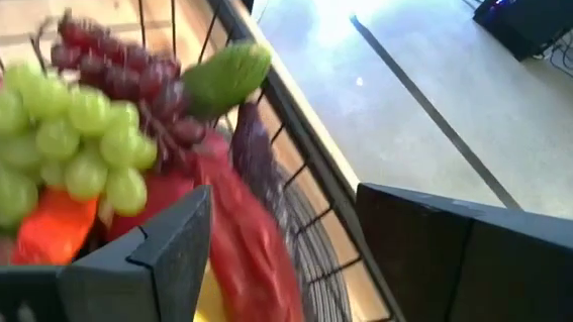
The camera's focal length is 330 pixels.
hand-frame displacement to the red pepper seen at (55, 229):
10.6 cm left, 3.8 cm down and 3.3 cm forward
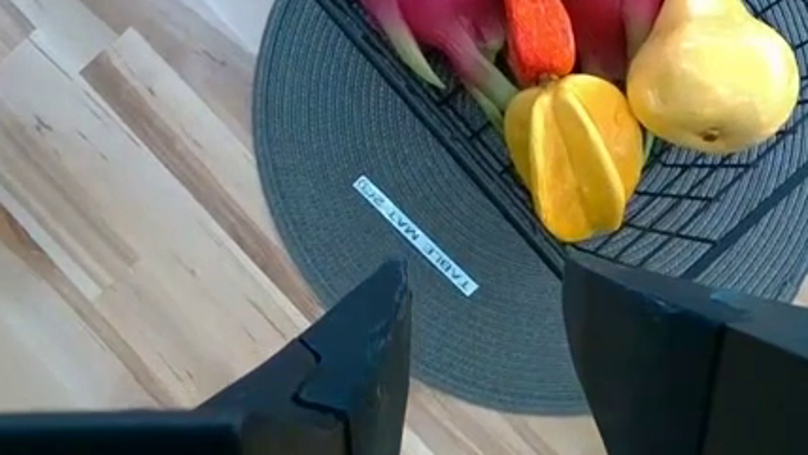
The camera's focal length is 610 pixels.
hand-frame displacement to the carrot:
4.1 cm right, 2.3 cm up and 21.4 cm forward
